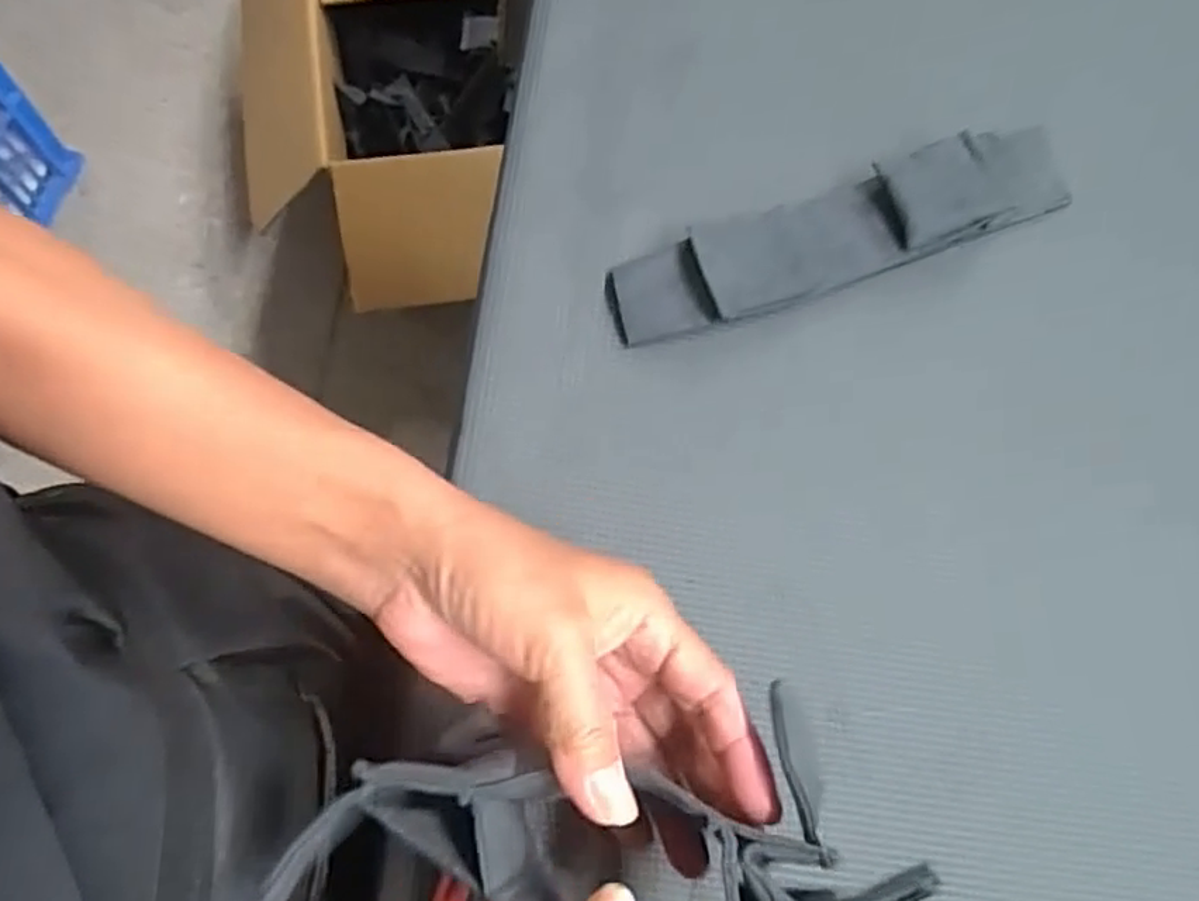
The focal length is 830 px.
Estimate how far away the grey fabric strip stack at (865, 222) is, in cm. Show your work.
Edges: (611, 314), (1052, 154)
Physical size ≈ 21.3 cm
Size in pixels = √((1052 - 611)² + (314 - 154)²) = 469 px
Distance = focal length × physical size / size in pixels = 830 × 21.3 / 469 = 37.7 cm
